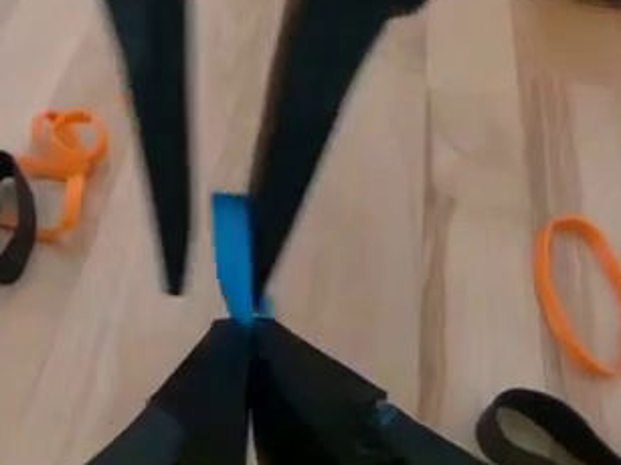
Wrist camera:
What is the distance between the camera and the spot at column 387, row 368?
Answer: 26.0 cm.
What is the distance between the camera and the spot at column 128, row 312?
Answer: 25.5 cm.
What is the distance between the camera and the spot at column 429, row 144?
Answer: 33.6 cm.
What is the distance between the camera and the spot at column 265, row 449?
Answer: 9.0 cm.
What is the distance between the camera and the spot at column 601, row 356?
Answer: 27.9 cm.
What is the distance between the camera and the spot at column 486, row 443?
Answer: 24.4 cm.
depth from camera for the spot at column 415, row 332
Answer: 27.2 cm.
